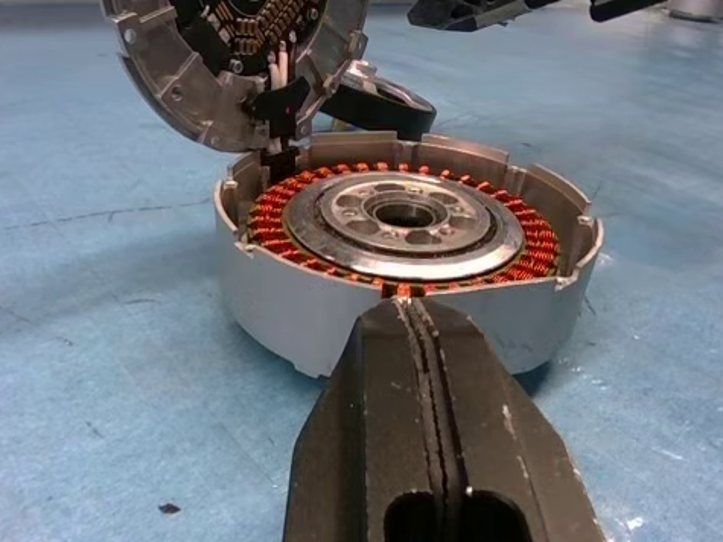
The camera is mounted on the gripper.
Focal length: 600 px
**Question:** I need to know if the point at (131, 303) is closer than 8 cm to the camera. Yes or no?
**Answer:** No

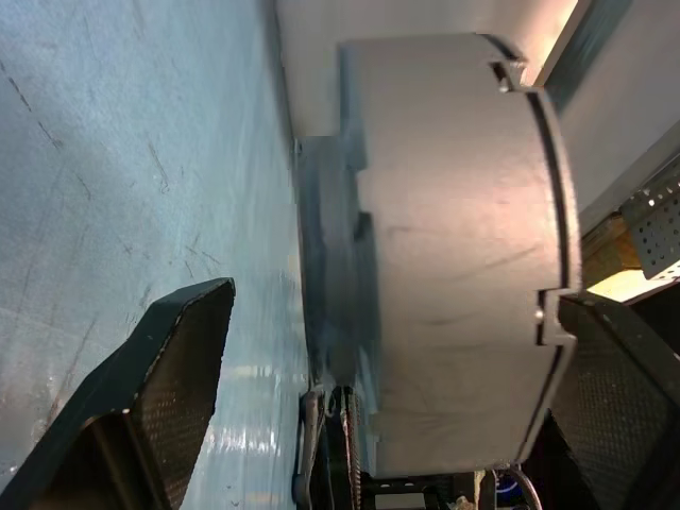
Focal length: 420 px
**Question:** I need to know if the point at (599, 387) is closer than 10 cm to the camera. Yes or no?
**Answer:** Yes

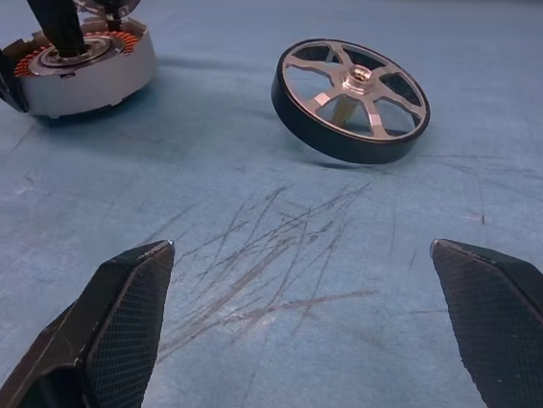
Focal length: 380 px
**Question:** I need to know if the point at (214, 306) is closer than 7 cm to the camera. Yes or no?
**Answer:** No

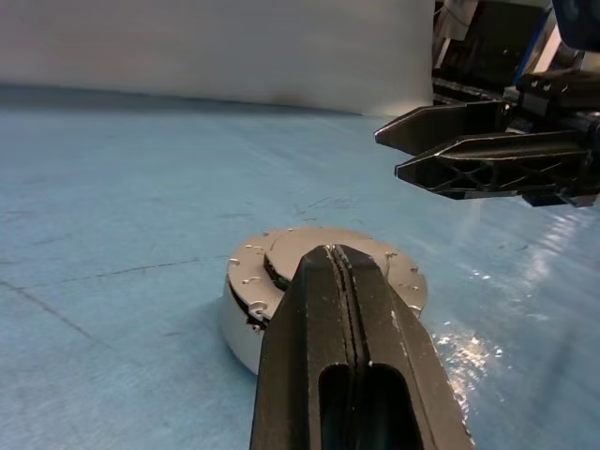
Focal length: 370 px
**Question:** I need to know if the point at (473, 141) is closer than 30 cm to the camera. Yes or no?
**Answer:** Yes

